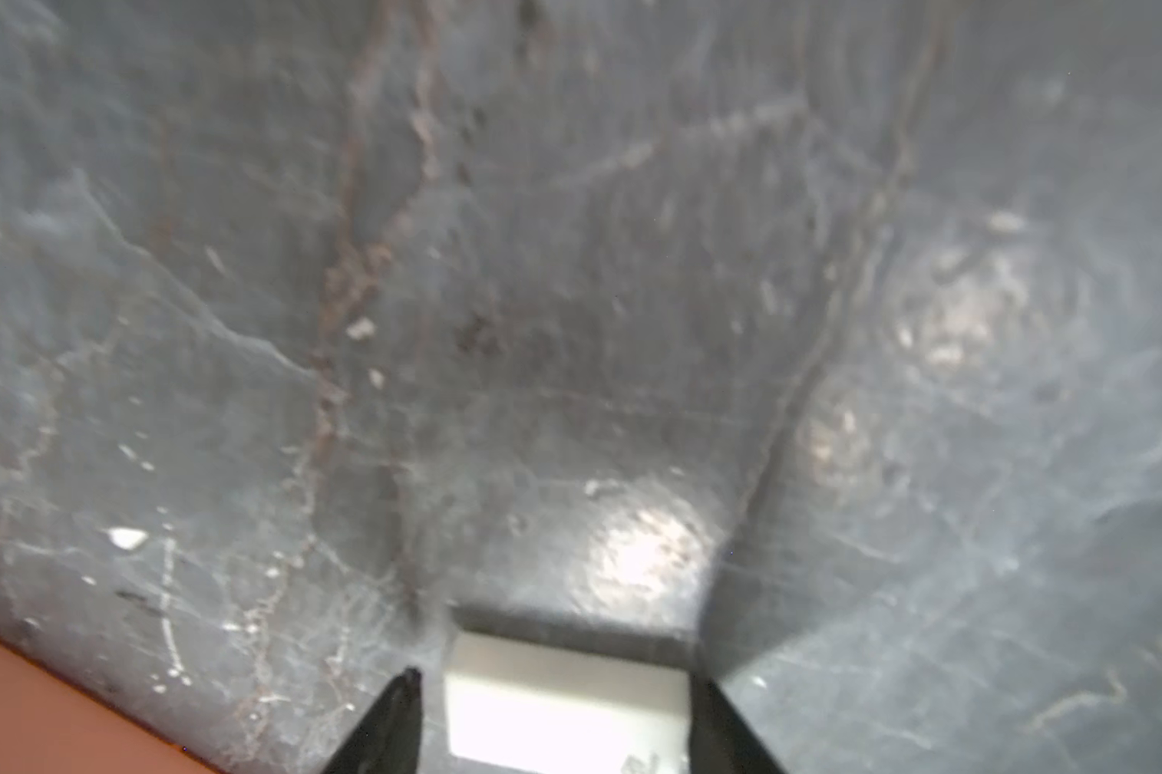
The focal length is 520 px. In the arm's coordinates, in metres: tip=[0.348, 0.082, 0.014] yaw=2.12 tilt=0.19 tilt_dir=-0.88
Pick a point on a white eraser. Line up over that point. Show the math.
White eraser: pixel (584, 719)
Going straight down, the gripper lands at: (565, 703)
Offset right in the image ≈ 0.004 m
Offset up in the image ≈ -0.003 m
Image right, in the arm's axes = (cos(yaw), sin(yaw)) = (cos(2.12), sin(2.12)) = (-0.522, 0.853)
Image up, in the arm's axes = (-sin(yaw), cos(yaw)) = (-0.853, -0.522)
Move = offset right × image right + offset up × image up = 0.004 × (-0.522, 0.853) + (-0.003) × (-0.853, -0.522) = (0.000, 0.005) m
Target = tip + move = (0.348, 0.082) + (0.000, 0.005) = (0.348, 0.087) m
Distance to move = √(0.000² + 0.005²) = 0.005 m
Lined up to begin with (within 0.02 m)? 0.005 < 0.02, so yes
